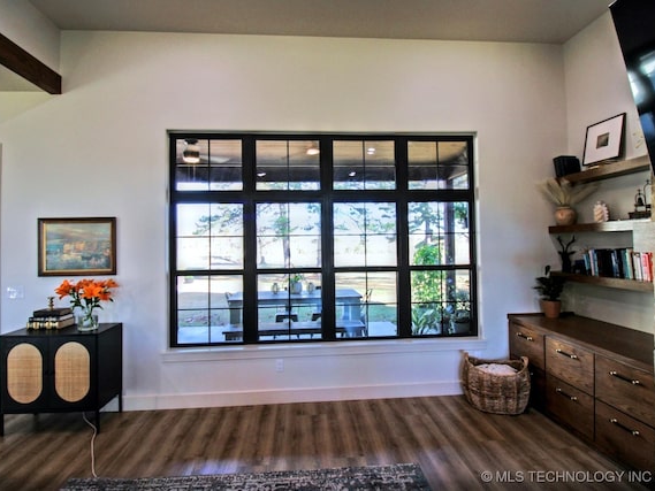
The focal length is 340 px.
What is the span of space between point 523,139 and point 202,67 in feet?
10.8

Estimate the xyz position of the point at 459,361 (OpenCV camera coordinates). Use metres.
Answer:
(1.33, 1.17, 3.45)

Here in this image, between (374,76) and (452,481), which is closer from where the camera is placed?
(452,481)

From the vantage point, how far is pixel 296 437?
8.69 feet

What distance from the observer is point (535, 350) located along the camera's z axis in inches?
123

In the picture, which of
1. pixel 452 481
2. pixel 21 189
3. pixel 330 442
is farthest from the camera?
pixel 21 189

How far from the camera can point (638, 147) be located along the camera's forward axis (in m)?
2.87

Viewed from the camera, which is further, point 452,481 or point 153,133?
point 153,133

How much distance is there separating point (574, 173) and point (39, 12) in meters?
5.05

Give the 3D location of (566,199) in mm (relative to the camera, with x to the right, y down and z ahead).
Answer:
(2355, -454, 3409)

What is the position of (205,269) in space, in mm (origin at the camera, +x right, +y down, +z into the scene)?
(-1205, 238, 3343)

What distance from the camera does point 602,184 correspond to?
323 cm

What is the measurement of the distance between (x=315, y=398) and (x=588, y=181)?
3293 mm

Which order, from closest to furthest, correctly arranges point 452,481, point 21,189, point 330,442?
point 452,481 → point 330,442 → point 21,189

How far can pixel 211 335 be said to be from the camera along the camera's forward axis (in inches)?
132

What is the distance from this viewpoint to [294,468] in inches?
89.0

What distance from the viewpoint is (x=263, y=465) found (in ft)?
7.57

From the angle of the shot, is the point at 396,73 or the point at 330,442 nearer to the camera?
the point at 330,442

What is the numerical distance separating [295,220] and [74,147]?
2169 mm

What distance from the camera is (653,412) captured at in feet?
6.87

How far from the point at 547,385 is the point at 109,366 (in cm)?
378

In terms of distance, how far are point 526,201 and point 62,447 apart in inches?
181

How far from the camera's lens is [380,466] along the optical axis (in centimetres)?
228
